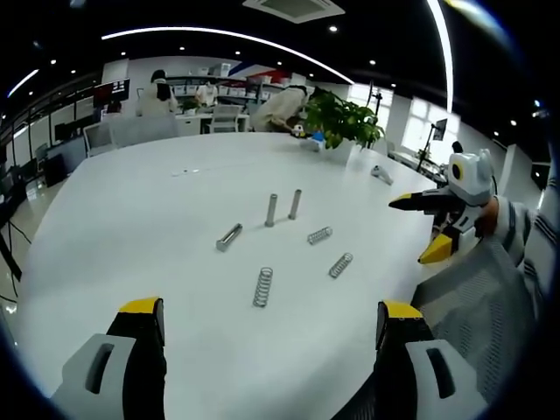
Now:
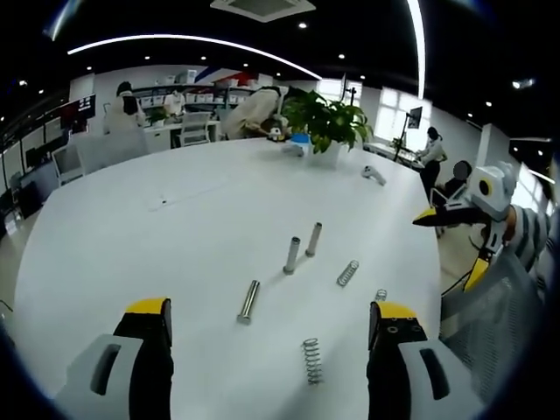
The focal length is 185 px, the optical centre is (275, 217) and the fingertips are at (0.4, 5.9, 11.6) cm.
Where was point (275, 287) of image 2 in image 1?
[255, 232]
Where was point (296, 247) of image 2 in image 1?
[273, 203]
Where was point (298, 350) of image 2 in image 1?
[256, 276]
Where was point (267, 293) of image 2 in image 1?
[246, 235]
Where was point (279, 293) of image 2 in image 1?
[256, 236]
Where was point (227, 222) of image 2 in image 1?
[233, 189]
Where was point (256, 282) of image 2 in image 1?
[240, 225]
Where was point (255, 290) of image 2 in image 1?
[238, 230]
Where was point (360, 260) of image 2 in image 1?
[336, 230]
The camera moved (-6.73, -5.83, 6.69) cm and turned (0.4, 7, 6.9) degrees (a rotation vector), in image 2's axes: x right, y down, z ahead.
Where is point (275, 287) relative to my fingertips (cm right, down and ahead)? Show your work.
Same point in image 1: (255, 232)
Lens distortion: small
With the camera's turn undone = (255, 232) rotated by (-0.4, -7, -6.9) degrees = (234, 237)
Parallax in y = 237 - 287 = -50 px
Pixels from centre = 237 - 217 = 20 px
Depth = (focal length * move down - pixels from centre * move ahead) / parallax = (185 * (-5.83) - 20 * 6.69) / (-50) = (-1078.55 - 133.8) / (-50) = -1212.35 / (-50) = 24.2 cm
Right of the camera ~ 0.1 cm
Down from the camera ~ 9.5 cm
Offset = (right, down, depth) - fingertips = (0.1, 9.5, 24.2) - (0.4, 5.9, 11.6) = (-0.3, 3.6, 12.6) cm
Between the fingers? no
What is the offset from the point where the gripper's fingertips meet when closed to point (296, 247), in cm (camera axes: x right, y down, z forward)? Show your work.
Same point in image 1: (273, 203)
Lens distortion: small
With the camera's turn undone = (273, 203) rotated by (-0.4, -7, -6.9) degrees = (249, 206)
Parallax in x = 249 - 296 = -47 px
Pixels from centre = 249 - 275 = -26 px
Depth = (focal length * move right - pixels from centre * move ahead) / parallax = (185 * (-6.73) - (-26) * 6.69) / (-47) = (-1245.05 - (-173.94)) / (-47) = -1071.11 / (-47) = 22.8 cm
Right of the camera = (x - centre x) * depth / focal length = (296 - 275) * 22.8 / 185 = 2.6 cm
Down from the camera = (y - centre y) * depth / focal length = (247 - 217) * 22.8 / 185 = 3.7 cm
Offset = (right, down, depth) - fingertips = (2.6, 3.7, 22.8) - (0.4, 5.9, 11.6) = (2.2, -2.2, 11.2) cm
Between the fingers? no
